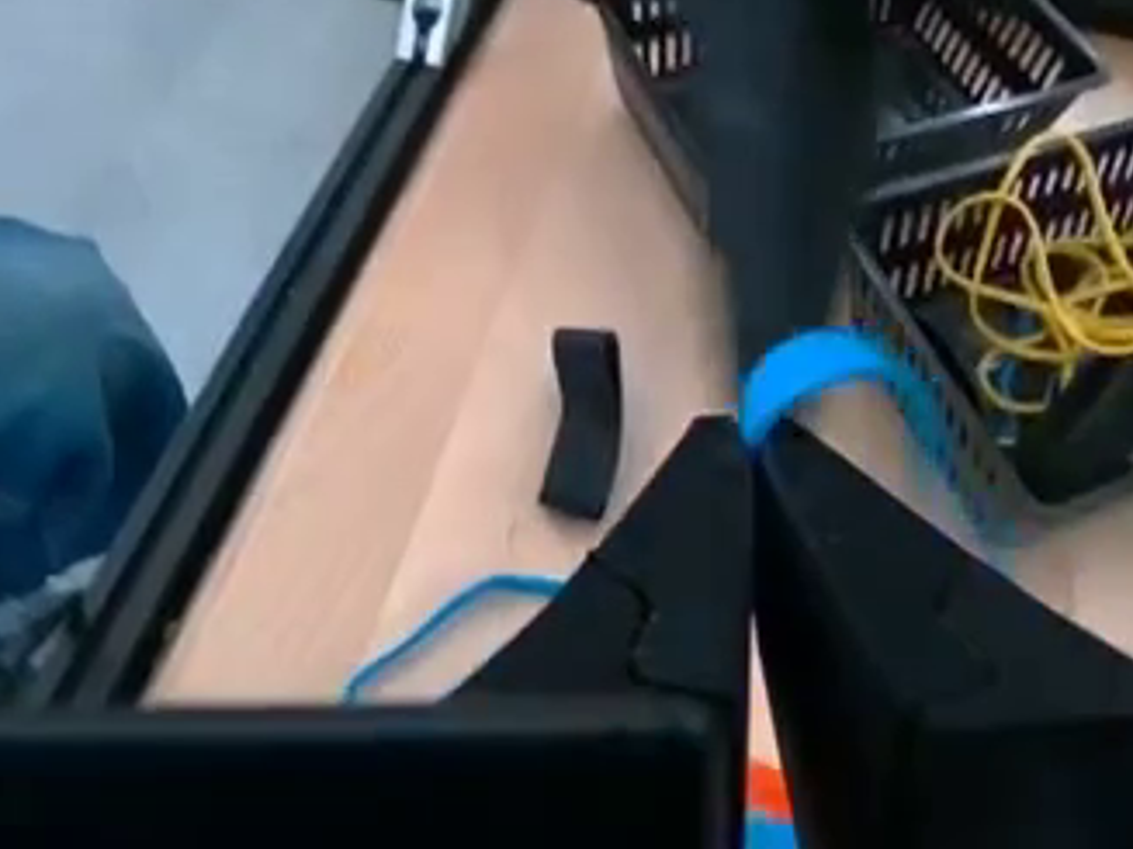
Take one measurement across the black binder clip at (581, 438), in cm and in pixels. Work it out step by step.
Actual size ≈ 5.4 cm
Edges: (575, 518), (591, 332)
Size in the image = √((591 − 575)² + (518 − 332)²) = 187 px
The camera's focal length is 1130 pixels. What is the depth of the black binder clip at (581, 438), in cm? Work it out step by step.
Depth = focal length × actual size / size in the image = 1130 × 5.4 / 187 = 32.6 cm
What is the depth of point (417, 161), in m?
0.416
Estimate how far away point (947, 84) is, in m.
0.450
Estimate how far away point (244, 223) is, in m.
1.430
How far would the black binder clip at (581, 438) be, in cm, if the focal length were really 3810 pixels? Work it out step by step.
Depth = focal length × actual size / size in the image = 3810 × 5.4 / 187 = 110.0 cm
